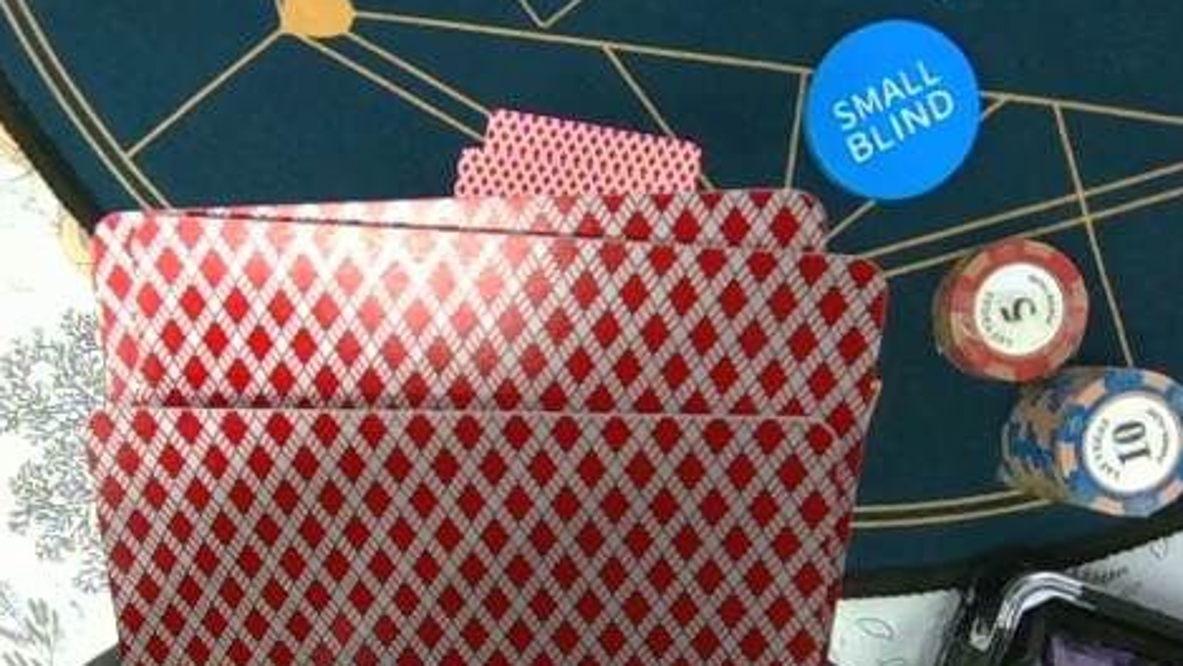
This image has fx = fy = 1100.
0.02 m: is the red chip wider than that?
Yes
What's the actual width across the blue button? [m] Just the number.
0.049
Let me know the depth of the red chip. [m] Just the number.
0.312
